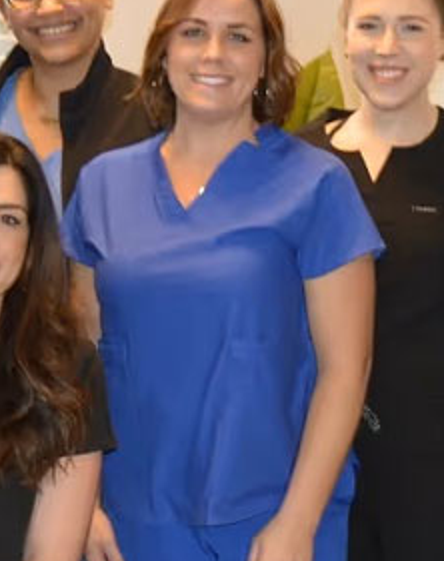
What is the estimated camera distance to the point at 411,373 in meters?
2.55

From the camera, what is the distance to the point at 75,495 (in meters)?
2.25

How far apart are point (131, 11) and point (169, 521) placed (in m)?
2.42

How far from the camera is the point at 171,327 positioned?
2406mm

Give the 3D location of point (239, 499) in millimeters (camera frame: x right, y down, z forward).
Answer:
(23, 299, 2400)

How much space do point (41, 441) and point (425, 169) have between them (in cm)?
74

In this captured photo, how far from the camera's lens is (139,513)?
248cm

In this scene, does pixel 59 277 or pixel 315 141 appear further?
pixel 315 141

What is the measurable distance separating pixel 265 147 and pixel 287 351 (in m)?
0.29

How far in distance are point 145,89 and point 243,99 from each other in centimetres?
18

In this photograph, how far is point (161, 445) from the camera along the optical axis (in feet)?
7.99

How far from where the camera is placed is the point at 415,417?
255 cm

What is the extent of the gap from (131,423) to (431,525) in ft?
1.51

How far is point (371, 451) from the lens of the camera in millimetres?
2597

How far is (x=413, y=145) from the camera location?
103 inches

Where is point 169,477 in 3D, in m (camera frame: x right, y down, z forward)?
(-0.07, 0.27, 2.44)

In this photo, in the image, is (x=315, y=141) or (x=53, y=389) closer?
(x=53, y=389)

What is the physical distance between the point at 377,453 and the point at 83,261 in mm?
515

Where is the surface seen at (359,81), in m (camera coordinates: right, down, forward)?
(0.20, -0.29, 2.61)

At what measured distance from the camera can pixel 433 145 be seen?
261 centimetres
